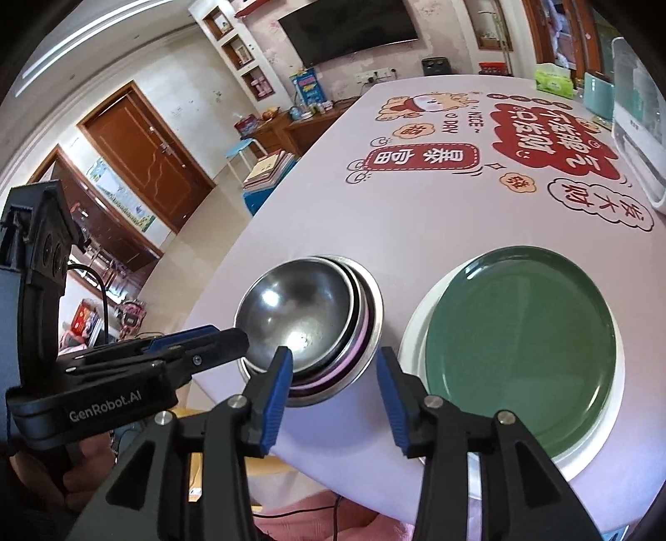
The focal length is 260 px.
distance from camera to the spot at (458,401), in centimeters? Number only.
15.1

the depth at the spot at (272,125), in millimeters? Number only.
2024

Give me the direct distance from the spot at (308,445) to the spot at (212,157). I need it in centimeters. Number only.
384.9

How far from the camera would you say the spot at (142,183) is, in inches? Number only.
92.0

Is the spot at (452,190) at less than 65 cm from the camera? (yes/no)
yes

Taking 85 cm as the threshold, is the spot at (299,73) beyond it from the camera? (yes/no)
yes

